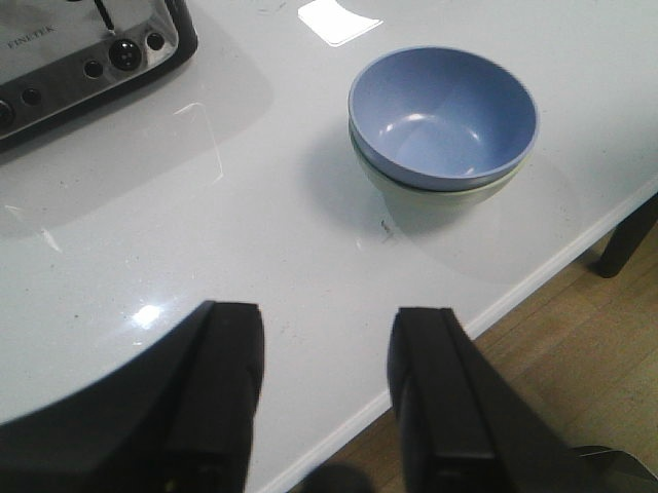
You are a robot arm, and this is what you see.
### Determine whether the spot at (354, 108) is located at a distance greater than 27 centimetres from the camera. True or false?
True

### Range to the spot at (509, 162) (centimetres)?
32.3 centimetres

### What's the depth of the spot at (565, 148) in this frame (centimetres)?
41.7 centimetres

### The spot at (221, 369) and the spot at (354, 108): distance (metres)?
0.292 metres

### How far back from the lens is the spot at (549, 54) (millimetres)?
478 millimetres

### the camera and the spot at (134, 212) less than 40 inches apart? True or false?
True

